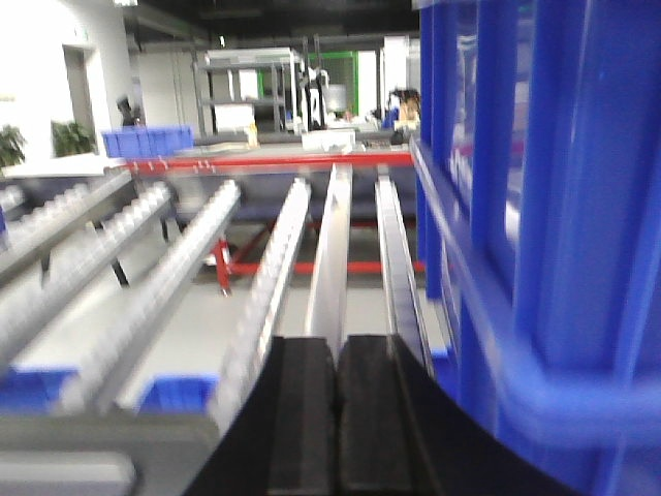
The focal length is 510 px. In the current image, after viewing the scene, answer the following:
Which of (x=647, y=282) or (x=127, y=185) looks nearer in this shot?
(x=647, y=282)

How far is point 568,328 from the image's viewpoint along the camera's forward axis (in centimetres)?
21.2

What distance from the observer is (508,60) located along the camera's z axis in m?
0.284

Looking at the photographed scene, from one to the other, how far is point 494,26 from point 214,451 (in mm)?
293

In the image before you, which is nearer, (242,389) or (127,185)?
(242,389)

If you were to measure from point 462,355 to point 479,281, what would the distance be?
4.28 inches

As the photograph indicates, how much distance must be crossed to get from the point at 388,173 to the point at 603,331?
34.15 inches

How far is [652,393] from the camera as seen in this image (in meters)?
0.201

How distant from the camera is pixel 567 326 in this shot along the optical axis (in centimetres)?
21.2

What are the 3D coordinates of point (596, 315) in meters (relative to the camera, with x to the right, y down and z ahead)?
(0.109, 0.035, 0.211)

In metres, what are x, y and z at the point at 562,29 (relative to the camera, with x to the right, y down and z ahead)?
(0.088, -0.077, 0.196)

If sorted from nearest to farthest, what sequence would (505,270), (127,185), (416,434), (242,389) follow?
(416,434) → (505,270) → (242,389) → (127,185)

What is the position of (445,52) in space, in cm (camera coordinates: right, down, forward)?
(11.1, -17.2, 49.4)

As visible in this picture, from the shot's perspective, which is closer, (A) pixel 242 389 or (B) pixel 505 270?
(B) pixel 505 270

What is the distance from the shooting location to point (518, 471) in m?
0.070

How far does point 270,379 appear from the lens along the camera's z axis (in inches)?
3.79

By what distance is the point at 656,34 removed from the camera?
0.146 metres

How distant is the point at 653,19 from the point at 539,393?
13.9cm

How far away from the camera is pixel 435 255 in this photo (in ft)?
2.169

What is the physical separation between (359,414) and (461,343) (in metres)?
0.318

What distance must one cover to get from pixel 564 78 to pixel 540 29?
21mm

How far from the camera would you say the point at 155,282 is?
27.61 inches

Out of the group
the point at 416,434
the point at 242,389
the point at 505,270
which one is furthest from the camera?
the point at 242,389
